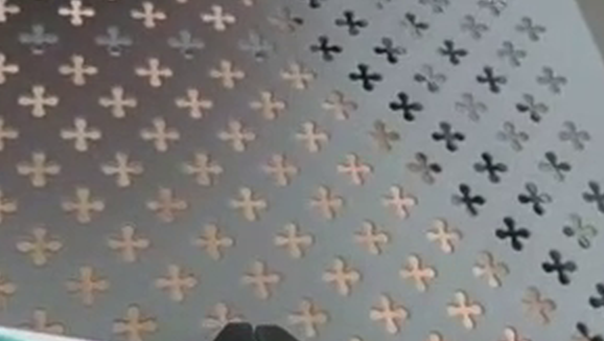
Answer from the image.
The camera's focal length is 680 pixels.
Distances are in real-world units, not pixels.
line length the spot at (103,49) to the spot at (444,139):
3.1 inches
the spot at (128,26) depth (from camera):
5.9 inches
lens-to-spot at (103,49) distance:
5.7 inches
